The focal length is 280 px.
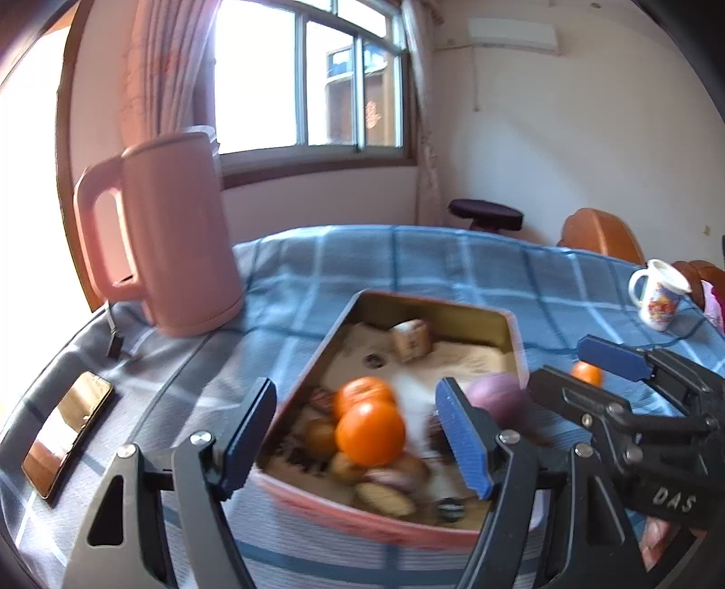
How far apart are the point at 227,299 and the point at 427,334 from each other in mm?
231

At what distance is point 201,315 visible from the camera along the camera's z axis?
0.932 ft

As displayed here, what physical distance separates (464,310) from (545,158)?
242.5cm

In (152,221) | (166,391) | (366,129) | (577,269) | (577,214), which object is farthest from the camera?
(366,129)

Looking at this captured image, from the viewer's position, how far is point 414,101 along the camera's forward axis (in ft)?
5.809

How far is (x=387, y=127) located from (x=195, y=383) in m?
2.267

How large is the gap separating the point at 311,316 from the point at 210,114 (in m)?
1.014

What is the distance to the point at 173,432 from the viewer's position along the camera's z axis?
169 mm

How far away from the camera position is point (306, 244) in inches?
15.27

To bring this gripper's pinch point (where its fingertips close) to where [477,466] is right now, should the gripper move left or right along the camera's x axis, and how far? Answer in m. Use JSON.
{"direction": "right", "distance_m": 0.037}

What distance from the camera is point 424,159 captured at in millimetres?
2056

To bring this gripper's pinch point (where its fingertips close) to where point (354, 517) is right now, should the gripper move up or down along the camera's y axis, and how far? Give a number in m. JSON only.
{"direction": "down", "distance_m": 0.057}

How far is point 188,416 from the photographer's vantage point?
0.185 m

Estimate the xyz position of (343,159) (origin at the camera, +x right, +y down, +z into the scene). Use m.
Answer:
(-0.065, -0.868, 1.427)

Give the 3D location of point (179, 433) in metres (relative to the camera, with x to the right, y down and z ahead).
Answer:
(-0.137, 0.096, 0.170)

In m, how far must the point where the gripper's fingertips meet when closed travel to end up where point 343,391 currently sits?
0.049

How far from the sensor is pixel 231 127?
36.46 inches

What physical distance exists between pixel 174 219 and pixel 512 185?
2.531 m

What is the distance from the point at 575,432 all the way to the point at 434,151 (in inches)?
101.30

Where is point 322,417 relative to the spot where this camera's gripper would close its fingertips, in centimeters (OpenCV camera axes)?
(-2.3, 4.2, 5.8)

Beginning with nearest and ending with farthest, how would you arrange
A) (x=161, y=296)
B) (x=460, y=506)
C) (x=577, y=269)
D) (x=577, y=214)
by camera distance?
(x=460, y=506), (x=161, y=296), (x=577, y=269), (x=577, y=214)

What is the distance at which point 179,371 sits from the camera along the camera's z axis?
22.5cm

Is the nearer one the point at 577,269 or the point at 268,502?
the point at 268,502

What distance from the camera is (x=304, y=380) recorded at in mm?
173

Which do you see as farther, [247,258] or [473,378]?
[247,258]

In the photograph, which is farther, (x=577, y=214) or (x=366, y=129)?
(x=366, y=129)

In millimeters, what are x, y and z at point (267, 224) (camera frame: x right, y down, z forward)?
(-396, -390, 1178)
